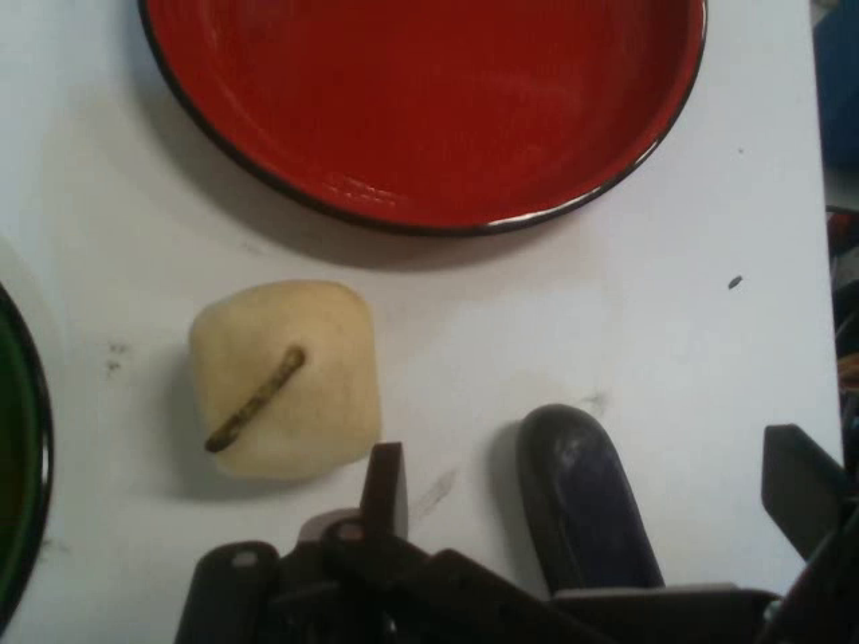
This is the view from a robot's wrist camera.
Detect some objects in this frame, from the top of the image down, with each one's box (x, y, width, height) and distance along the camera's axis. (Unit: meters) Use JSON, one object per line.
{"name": "red plate", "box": [140, 0, 566, 233], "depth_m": 0.361}
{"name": "pale yellow toy fruit", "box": [189, 280, 192, 199], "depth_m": 0.240}
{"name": "green plate", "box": [0, 286, 52, 349], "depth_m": 0.283}
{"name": "dark purple eggplant", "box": [517, 405, 146, 188], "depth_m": 0.290}

